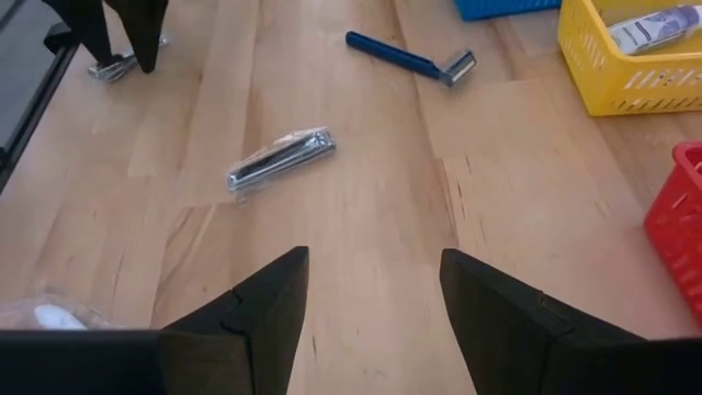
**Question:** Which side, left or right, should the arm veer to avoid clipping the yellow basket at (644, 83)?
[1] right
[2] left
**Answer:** [2]

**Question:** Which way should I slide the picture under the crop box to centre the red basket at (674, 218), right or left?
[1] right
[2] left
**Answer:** [2]

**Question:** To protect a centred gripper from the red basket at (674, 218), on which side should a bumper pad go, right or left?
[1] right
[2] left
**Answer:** [1]

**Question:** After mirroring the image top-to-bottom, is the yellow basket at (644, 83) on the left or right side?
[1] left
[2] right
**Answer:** [2]

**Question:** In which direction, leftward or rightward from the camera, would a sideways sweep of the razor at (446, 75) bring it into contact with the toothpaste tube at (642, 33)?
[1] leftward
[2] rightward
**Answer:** [2]

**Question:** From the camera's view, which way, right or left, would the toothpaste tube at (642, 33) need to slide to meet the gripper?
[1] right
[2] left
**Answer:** [2]

